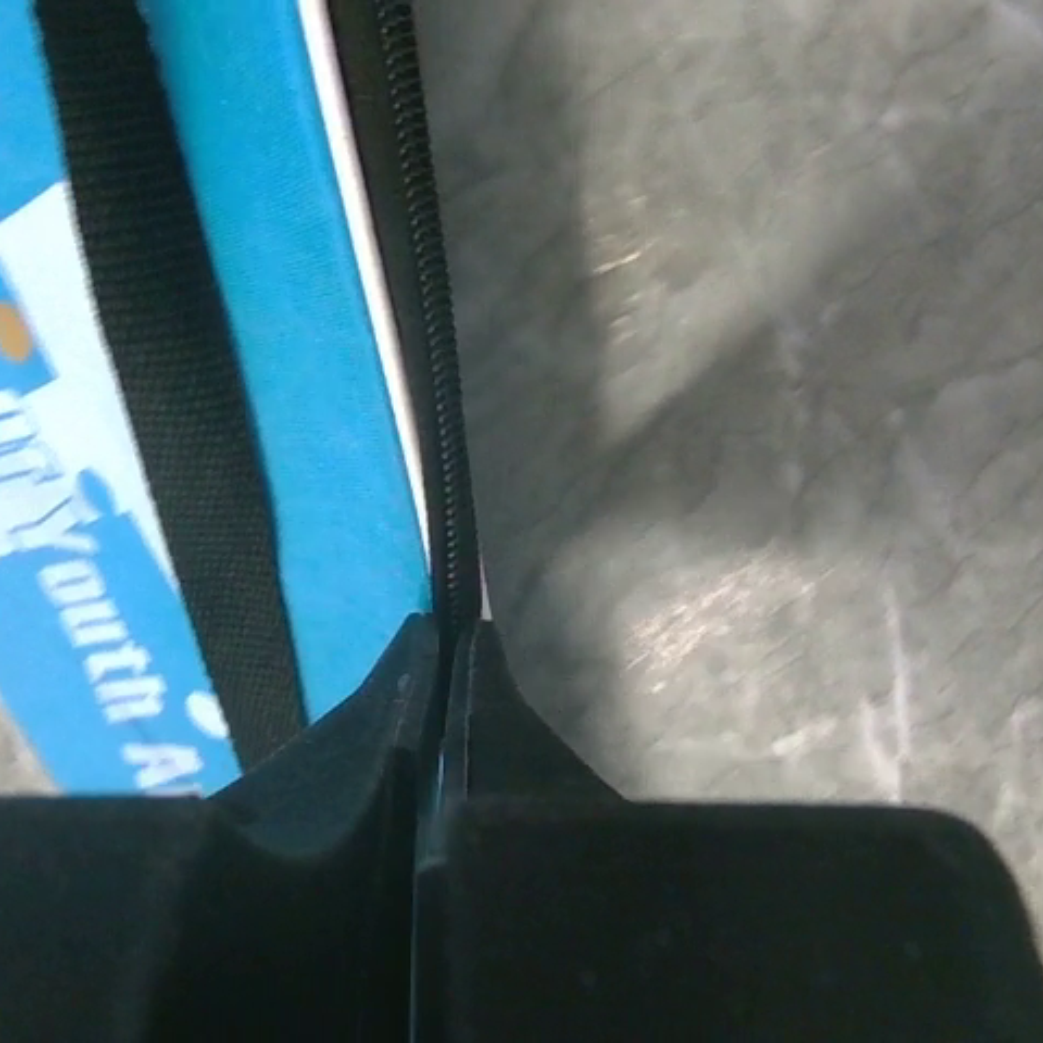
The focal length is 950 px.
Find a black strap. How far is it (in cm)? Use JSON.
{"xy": [170, 370], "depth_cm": 15.9}
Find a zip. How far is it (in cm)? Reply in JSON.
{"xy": [420, 327], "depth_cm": 14.0}
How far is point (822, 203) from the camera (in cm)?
12.4
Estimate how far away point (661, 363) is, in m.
0.143
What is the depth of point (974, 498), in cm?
13.4
